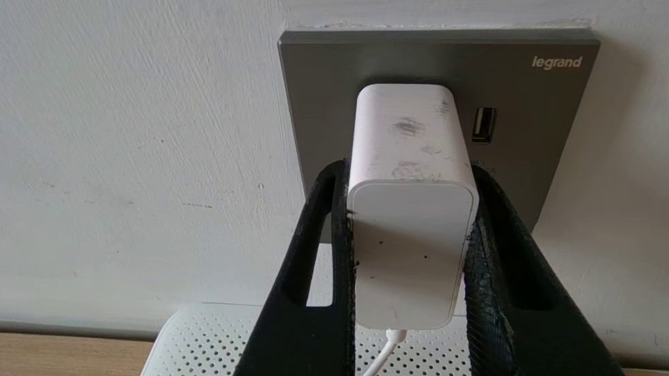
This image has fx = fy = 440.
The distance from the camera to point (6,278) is 27.0 centimetres.
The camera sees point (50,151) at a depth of 18.8 centimetres.
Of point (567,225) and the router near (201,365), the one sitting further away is the router near (201,365).
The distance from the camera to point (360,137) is 11.5 centimetres.
